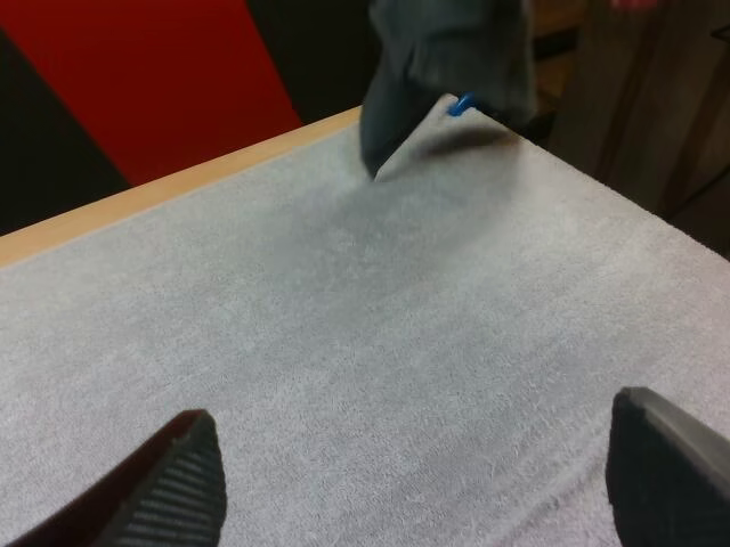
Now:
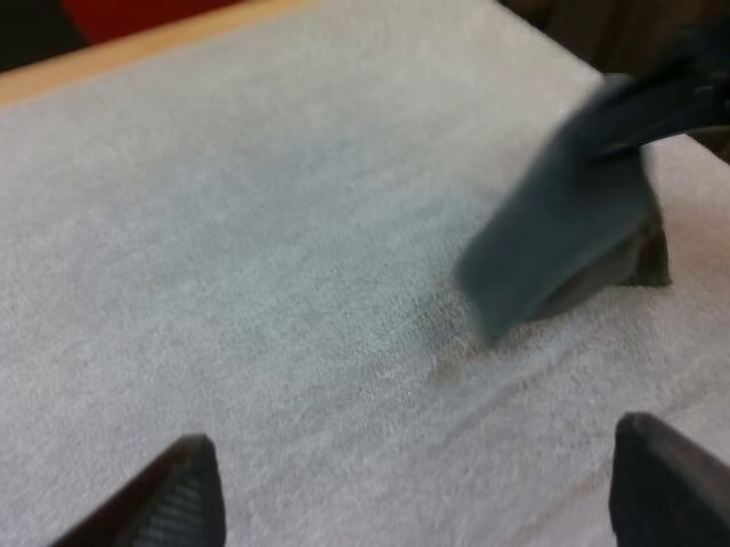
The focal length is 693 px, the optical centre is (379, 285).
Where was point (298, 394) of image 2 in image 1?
[328, 523]
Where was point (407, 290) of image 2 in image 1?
[431, 411]
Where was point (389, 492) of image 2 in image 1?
out of view
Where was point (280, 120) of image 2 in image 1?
[304, 255]
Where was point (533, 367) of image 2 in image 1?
[561, 484]
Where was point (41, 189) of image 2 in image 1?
[85, 333]
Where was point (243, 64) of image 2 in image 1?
[269, 206]
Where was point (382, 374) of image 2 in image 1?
[411, 498]
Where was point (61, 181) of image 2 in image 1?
[103, 325]
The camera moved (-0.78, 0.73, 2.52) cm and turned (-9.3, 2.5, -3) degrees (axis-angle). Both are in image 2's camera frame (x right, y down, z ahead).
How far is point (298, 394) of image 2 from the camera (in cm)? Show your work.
Match in image 1: (328, 523)
Lens distortion: small
Corrected for the turn = (328, 523) rotated by (9.3, -2.5, 3) degrees = (291, 400)
Parallax in x = 291 - 298 = -7 px, too small to triangulate
Depth by eye ~ 45.1 cm
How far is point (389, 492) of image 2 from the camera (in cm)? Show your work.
Match in image 1: out of view, so can't triangulate
Depth by eye ~ 42.3 cm
